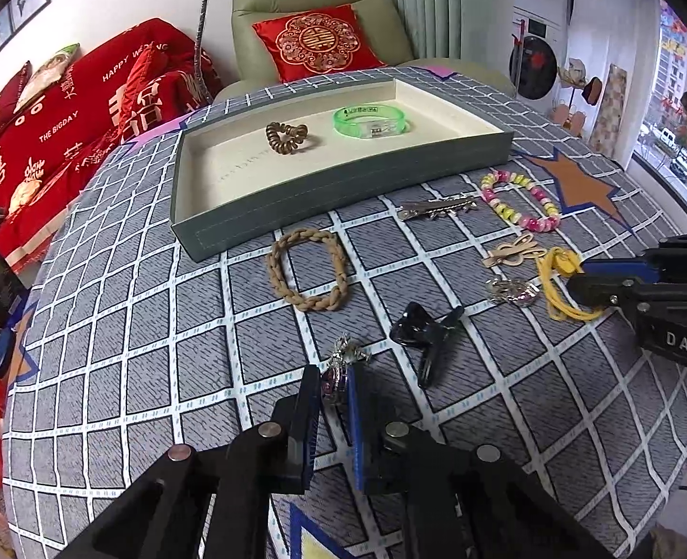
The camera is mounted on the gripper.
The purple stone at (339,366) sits 13 centimeters from the camera.
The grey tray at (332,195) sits 19 centimeters from the camera.
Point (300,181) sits 17 centimeters from the camera.
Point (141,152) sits 37 centimeters from the camera.
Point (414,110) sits 33 centimeters from the camera.
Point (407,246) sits 18 centimeters from the camera.
